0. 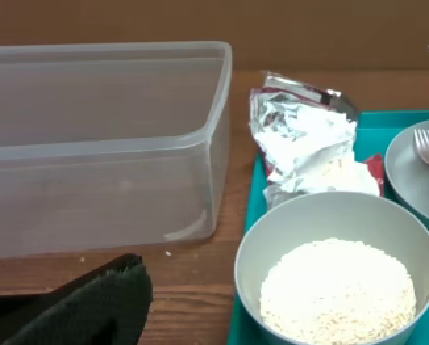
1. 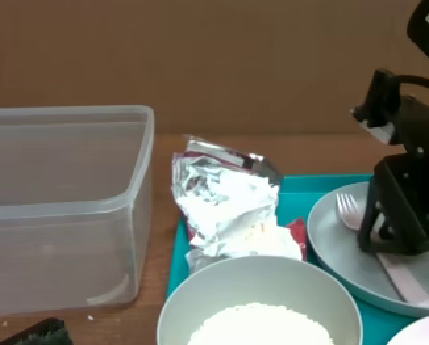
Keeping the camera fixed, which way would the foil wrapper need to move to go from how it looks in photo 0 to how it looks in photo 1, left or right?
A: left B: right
A

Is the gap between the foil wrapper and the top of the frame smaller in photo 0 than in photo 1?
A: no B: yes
B

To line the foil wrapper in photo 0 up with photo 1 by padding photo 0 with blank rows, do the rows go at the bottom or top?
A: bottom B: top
B

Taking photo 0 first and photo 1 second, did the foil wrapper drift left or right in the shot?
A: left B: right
A

